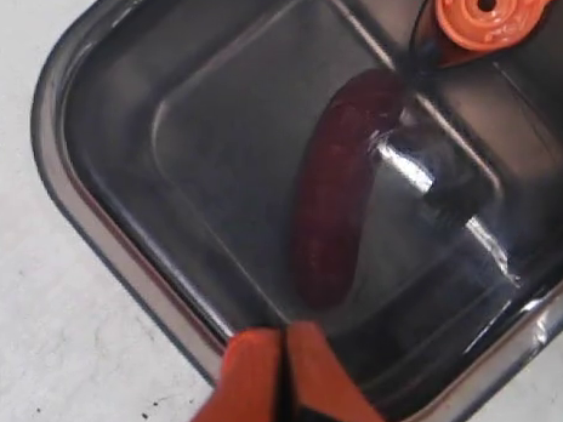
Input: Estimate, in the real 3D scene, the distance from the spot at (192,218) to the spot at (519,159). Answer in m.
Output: 0.127 m.
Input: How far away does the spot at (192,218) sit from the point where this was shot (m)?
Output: 0.231 m.
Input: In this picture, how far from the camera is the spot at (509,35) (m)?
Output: 0.172 m.
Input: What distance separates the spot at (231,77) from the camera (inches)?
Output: 9.3 in.
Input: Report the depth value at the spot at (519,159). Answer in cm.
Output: 23.0 cm.
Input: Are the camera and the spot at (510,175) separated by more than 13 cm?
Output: Yes.
